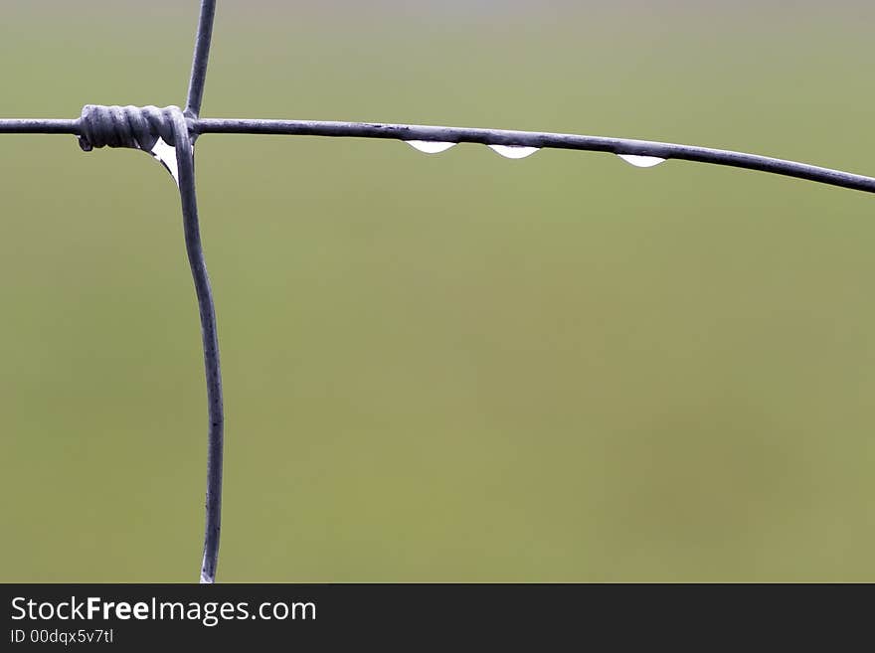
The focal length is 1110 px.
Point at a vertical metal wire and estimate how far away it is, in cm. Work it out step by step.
Position in the image: (208, 344)
Opposite edges: (180, 113), (212, 578)
Size in the image = √((212 − 180)² + (578 − 113)²) = 466 px
Physical size ≈ 7.1 cm
Distance from the camera = focal length × physical size / size in the image = 1110 × 7.1 / 466 = 16.9 cm
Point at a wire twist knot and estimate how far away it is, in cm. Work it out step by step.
Position in the image: (126, 126)
Opposite edges: (81, 128), (174, 123)
Size in the image = √((174 − 81)² + (128 − 123)²) = 93 px
Physical size ≈ 1.5 cm
Distance from the camera = focal length × physical size / size in the image = 1110 × 1.5 / 93 = 17.9 cm
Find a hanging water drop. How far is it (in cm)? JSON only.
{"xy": [514, 151], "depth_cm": 18.1}
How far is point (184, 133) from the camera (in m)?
0.173
